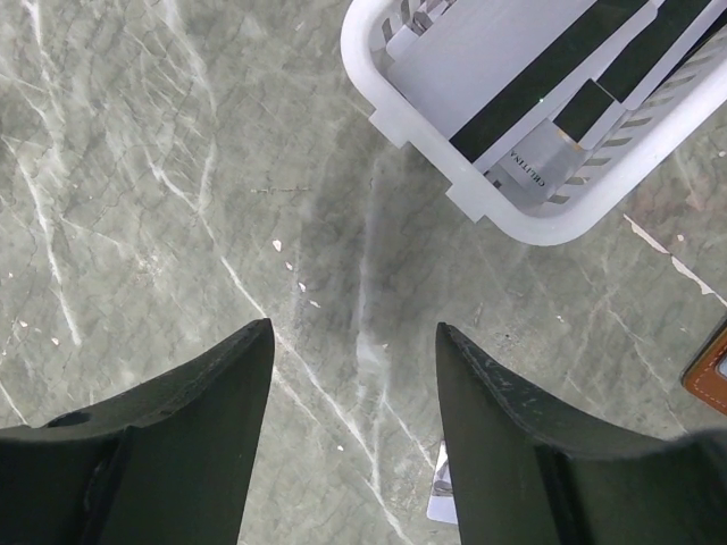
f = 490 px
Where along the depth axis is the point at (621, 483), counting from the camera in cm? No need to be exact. Roughly 4 centimeters.
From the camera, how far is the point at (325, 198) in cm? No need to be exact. Around 21 centimeters.
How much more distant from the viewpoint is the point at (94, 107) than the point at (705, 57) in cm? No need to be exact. 4 centimeters.
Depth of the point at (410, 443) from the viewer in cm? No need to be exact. Looks like 22 centimeters.
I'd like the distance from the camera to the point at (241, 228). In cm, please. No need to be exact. The depth is 21 centimeters.
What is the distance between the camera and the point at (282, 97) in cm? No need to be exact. Maybe 20 centimeters.
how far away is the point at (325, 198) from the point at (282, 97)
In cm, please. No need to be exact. ~4 centimeters
